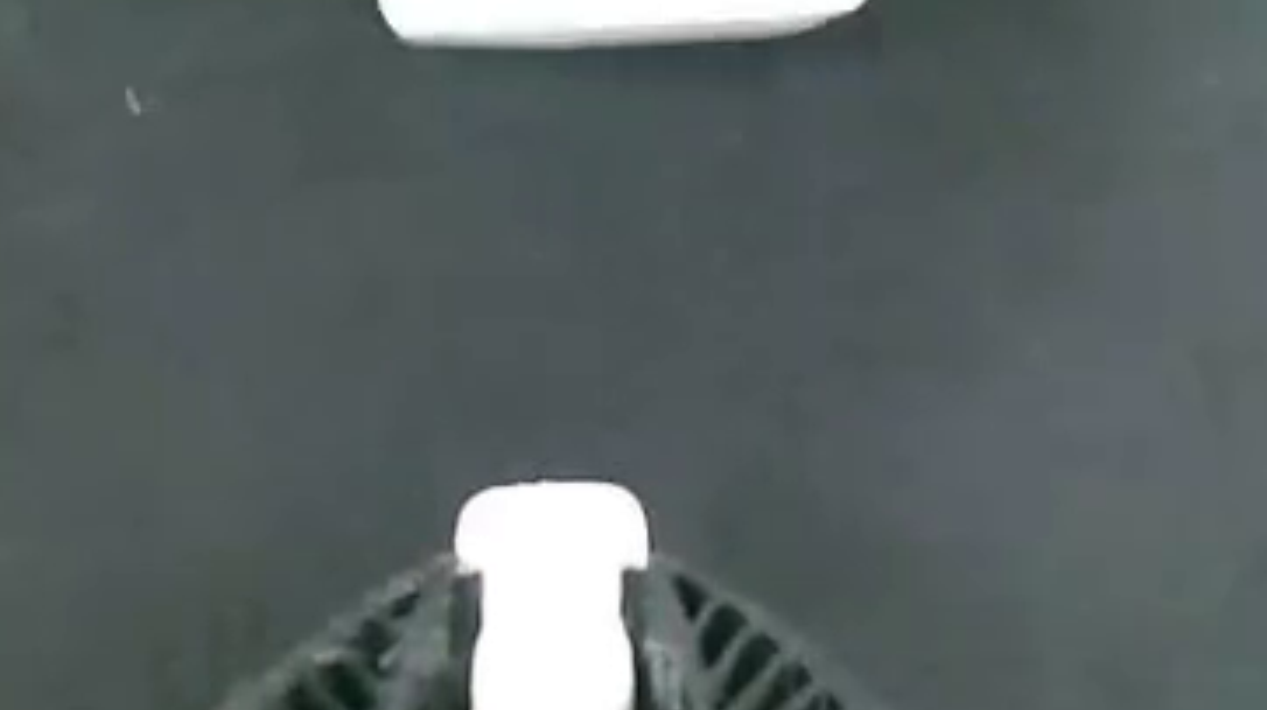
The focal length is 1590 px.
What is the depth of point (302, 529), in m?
0.17
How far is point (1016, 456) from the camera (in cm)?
20.4
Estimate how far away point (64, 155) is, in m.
0.16
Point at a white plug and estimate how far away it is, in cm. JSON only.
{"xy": [554, 550], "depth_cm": 13.1}
